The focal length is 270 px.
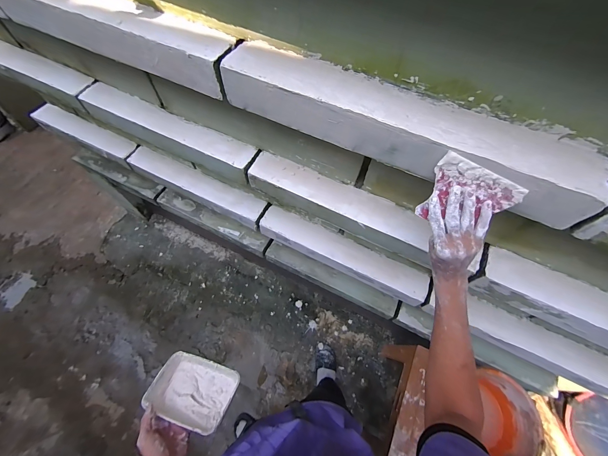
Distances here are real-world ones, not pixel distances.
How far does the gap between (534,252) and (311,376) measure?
3.855ft

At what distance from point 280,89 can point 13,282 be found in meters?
1.988

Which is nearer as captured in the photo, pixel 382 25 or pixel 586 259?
pixel 382 25

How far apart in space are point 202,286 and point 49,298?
2.766 feet

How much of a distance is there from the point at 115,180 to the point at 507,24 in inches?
63.07

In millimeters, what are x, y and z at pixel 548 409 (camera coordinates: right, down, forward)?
(1188, 882, 1294)

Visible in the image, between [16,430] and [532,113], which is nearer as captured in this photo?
[532,113]

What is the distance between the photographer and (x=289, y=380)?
1372 millimetres

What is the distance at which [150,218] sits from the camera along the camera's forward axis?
1.740 m

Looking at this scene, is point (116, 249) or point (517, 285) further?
point (116, 249)

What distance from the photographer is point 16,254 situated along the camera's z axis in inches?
62.19

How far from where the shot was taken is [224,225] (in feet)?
4.040

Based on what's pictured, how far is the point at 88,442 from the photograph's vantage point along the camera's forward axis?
115.8 cm

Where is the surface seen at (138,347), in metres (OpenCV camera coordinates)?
(-0.865, 0.624, 1.396)

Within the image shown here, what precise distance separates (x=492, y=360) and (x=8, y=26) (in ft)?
6.347

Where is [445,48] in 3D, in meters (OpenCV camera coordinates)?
(0.194, -0.247, 0.365)

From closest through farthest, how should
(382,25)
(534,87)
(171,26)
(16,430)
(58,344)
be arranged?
(534,87)
(382,25)
(171,26)
(16,430)
(58,344)

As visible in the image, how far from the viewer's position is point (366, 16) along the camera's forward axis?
39.0 cm

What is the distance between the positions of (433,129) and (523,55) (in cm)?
12.5

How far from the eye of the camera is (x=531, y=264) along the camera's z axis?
0.585m

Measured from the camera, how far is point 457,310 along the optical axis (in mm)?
445

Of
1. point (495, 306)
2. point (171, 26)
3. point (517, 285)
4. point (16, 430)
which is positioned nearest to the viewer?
point (171, 26)

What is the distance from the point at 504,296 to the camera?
60.5cm
